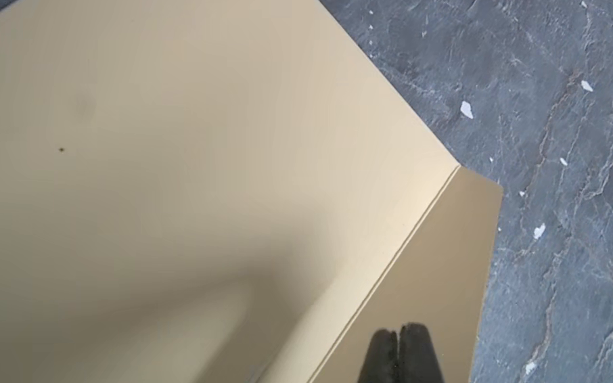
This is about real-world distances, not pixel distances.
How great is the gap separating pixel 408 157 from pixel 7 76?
101 millimetres

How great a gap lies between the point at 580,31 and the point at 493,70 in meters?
0.049

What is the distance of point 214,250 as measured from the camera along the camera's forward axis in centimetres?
12.4

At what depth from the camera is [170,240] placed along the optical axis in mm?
122

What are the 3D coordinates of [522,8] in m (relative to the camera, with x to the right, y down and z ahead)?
(0.081, -0.064, 0.151)

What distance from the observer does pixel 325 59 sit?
132 mm

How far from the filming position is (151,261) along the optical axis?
0.398 ft

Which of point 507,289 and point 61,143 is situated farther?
point 507,289

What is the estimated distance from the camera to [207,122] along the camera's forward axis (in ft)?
0.408

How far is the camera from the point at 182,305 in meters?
0.123

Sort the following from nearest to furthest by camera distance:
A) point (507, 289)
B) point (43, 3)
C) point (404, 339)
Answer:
point (404, 339) < point (43, 3) < point (507, 289)

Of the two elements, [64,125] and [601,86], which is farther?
[601,86]

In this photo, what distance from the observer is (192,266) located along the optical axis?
0.123m

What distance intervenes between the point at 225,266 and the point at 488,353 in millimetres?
84

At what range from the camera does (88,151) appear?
0.387 ft

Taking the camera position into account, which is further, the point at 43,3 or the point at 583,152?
the point at 583,152

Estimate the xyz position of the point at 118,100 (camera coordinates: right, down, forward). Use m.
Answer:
(-0.044, -0.022, 0.119)

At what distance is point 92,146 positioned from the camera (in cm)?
11.8

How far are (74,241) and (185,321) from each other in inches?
1.18

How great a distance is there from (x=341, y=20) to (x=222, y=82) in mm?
40

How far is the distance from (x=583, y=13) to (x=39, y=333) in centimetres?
19.5

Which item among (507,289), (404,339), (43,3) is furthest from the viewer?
(507,289)

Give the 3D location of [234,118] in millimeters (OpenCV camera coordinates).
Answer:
(-18, -19, 126)
